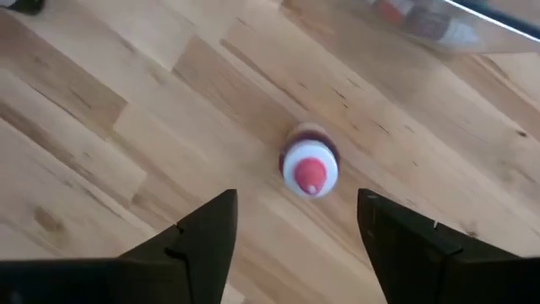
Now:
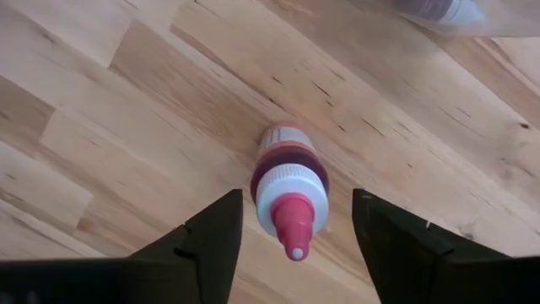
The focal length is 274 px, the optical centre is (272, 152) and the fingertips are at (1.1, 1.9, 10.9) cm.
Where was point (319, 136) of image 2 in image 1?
[335, 133]
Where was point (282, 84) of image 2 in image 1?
[307, 89]
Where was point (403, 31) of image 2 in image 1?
[409, 49]
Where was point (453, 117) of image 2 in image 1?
[455, 123]
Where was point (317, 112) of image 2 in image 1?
[335, 113]
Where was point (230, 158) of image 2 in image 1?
[261, 148]
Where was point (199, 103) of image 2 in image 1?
[239, 102]
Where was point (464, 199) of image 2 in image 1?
[466, 198]
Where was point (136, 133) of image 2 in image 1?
[186, 124]
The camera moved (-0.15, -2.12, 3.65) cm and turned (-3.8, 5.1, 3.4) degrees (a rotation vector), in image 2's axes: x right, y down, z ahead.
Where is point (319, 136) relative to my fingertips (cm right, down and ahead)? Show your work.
Same point in image 1: (335, 133)
Lens distortion: small
With the camera's turn undone = (335, 133) rotated by (3.8, -5.1, -3.4) degrees = (308, 112)
Parallax in y = 112 - 136 = -24 px
Pixels from centre = 112 - 152 = -40 px
Depth = (focal length · move down - pixels from centre · move ahead) / parallax = (274 · (-2.12) - (-40) · 3.65) / (-24) = (-580.88 - (-146)) / (-24) = -434.88 / (-24) = 18.1 cm
Right of the camera = (x - centre x) · depth / focal length = (319 - 272) · 18.1 / 274 = 3.1 cm
Down from the camera = (y - centre y) · depth / focal length = (136 - 152) · 18.1 / 274 = -1.1 cm
Offset = (right, down, depth) - fingertips = (3.1, -1.1, 18.1) - (1.1, 1.9, 10.9) = (2.0, -3.0, 7.2) cm
Between the fingers? no
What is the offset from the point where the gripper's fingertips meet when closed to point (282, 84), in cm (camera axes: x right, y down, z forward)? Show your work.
Same point in image 1: (307, 89)
Lens distortion: small
With the camera's turn undone = (307, 89) rotated by (3.8, -5.1, -3.4) degrees = (278, 69)
Parallax in y = 69 - 84 = -15 px
Pixels from centre = 69 - 152 = -83 px
Depth = (focal length · move down - pixels from centre · move ahead) / parallax = (274 · (-2.12) - (-83) · 3.65) / (-15) = (-580.88 - (-302.95)) / (-15) = -277.93 / (-15) = 18.5 cm
Right of the camera = (x - centre x) · depth / focal length = (282 - 272) · 18.5 / 274 = 0.7 cm
Down from the camera = (y - centre y) · depth / focal length = (84 - 152) · 18.5 / 274 = -4.6 cm
Offset = (right, down, depth) - fingertips = (0.7, -4.6, 18.5) - (1.1, 1.9, 10.9) = (-0.4, -6.5, 7.6) cm
Between the fingers? no
